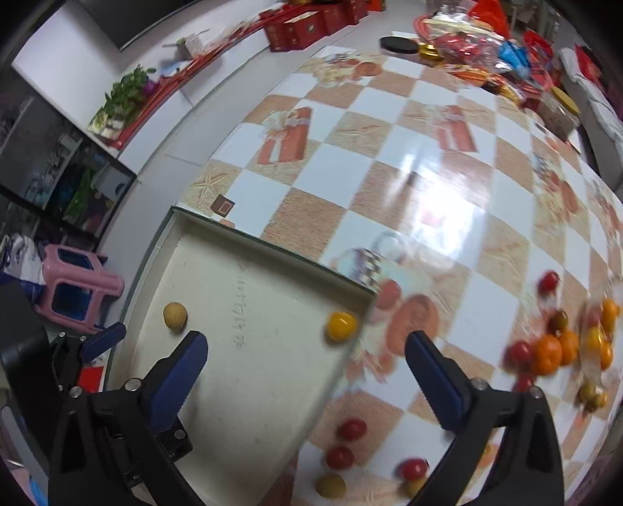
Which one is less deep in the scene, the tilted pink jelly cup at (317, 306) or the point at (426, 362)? Tilted pink jelly cup not visible.
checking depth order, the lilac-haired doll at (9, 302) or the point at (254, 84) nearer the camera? Can't see any lilac-haired doll.
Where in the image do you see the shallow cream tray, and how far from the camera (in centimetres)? (272, 250), 18.0 centimetres
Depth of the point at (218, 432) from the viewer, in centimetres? ~17.3 centimetres.
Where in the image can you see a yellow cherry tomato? (342, 326)
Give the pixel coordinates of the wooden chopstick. Not in view.
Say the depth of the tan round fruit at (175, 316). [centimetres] ~19.0 centimetres.
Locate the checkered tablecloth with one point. (388, 135)
